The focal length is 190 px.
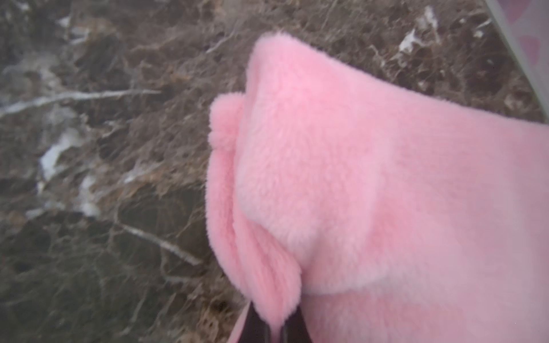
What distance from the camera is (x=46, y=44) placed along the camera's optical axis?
103 millimetres

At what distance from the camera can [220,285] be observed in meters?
0.100

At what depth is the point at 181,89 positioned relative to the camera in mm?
109

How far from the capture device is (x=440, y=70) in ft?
0.440

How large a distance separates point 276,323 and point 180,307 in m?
0.059

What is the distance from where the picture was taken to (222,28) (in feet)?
0.383

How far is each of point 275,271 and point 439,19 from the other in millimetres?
195

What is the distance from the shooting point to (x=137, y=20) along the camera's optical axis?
0.111 meters

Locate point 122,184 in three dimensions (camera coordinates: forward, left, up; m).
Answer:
(0.100, 0.078, -0.006)

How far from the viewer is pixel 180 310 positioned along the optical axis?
96 millimetres

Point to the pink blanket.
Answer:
[356, 178]

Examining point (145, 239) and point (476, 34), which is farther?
point (476, 34)

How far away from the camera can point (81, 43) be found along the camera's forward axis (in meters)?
0.105

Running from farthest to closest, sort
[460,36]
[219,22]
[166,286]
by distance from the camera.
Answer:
1. [460,36]
2. [219,22]
3. [166,286]

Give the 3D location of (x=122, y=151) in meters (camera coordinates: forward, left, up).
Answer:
(0.102, 0.079, 0.010)

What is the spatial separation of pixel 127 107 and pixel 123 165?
30 mm

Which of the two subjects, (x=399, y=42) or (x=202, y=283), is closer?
(x=202, y=283)

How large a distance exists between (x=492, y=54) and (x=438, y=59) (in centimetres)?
4.7
